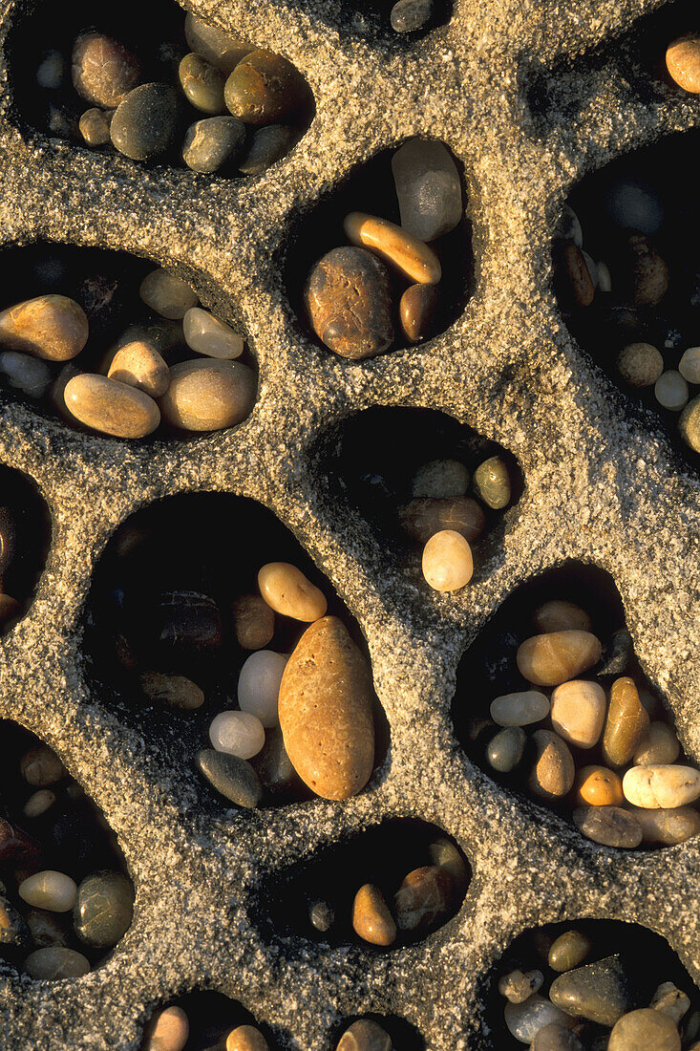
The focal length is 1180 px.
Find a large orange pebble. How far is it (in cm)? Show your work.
Pixel: (328, 712)
Edges: (322, 619), (334, 798)
Apparent span = sqrt((334 - 322)**2 + (798 - 619)**2) = 179 px
Actual span ~ 6.8 cm
Distance = focal length * actual span / apparent span = 1180 * 6.8 / 179 = 44.8 cm
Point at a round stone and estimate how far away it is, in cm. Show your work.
Pixel: (350, 303)
Edges: (336, 248), (365, 357)
Apparent span = sqrt((365 - 336)**2 + (357 - 248)**2) = 113 px
Actual span ~ 4.3 cm
Distance = focal length * actual span / apparent span = 1180 * 4.3 / 113 = 44.9 cm
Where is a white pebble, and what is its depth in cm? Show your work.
Pixel: (262, 685)
Edges: (263, 725), (264, 650)
Apparent span = sqrt((264 - 263)**2 + (725 - 650)**2) = 75 px
Actual span ~ 3.0 cm
Distance = focal length * actual span / apparent span = 1180 * 3.0 / 75 = 47.2 cm
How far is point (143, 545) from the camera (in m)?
0.470
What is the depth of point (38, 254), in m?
0.475
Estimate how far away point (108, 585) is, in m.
0.464
